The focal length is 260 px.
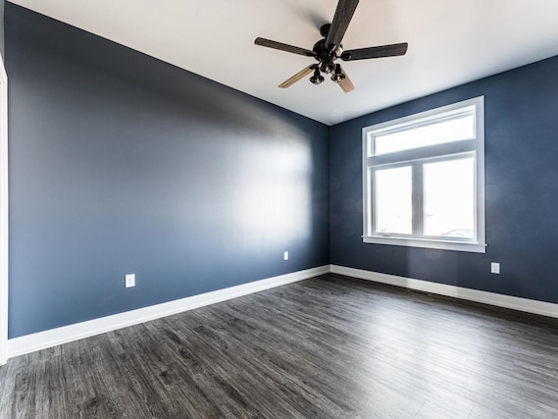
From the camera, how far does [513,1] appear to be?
6.21 ft

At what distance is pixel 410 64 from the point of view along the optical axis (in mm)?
2758

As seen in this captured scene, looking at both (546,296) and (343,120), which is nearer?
(546,296)

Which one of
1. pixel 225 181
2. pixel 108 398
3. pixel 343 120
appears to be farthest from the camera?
pixel 343 120

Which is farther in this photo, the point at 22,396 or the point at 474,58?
the point at 474,58

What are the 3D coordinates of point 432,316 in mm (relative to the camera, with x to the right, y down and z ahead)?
(1617, 1120, 2643)

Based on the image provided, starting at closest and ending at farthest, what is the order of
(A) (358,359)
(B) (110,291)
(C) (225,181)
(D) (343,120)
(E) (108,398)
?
1. (E) (108,398)
2. (A) (358,359)
3. (B) (110,291)
4. (C) (225,181)
5. (D) (343,120)

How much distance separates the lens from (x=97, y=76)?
248 cm

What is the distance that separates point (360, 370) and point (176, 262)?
6.93 feet

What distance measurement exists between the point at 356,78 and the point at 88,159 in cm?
294

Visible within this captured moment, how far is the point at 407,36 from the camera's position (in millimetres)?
2333

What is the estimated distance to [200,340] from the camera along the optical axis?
2.27 metres

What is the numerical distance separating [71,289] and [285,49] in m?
2.70

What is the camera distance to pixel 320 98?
3680 millimetres

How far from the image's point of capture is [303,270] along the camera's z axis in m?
4.28

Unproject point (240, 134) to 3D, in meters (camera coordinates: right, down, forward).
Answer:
(-0.50, -1.00, 3.50)

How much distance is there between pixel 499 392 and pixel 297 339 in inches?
54.7

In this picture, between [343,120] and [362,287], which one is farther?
[343,120]

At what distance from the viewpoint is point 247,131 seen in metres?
3.57

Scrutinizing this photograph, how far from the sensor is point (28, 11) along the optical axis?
220 cm

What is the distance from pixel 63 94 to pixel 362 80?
305cm

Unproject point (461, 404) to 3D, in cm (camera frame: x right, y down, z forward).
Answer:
(105, 112, 144)

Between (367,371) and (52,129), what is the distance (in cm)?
313
